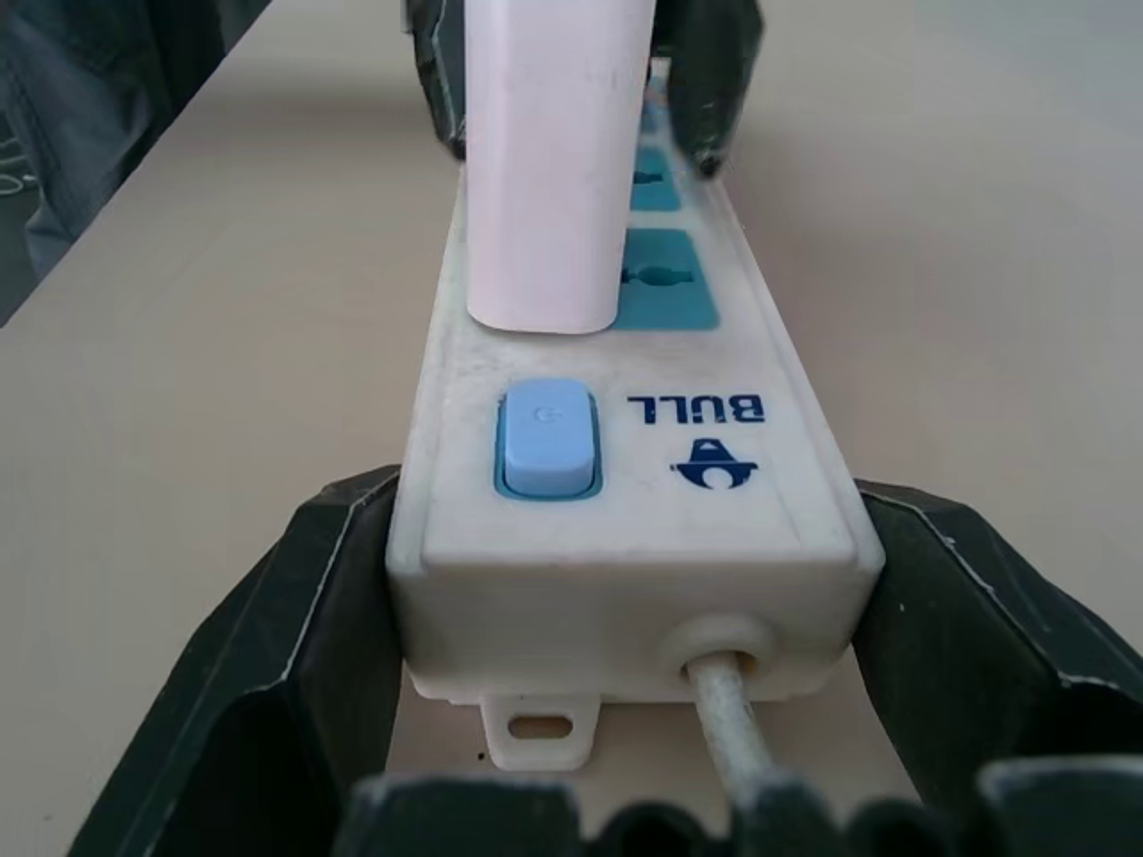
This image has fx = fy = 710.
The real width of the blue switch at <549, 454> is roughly 11 mm.
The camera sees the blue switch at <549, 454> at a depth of 82 mm.
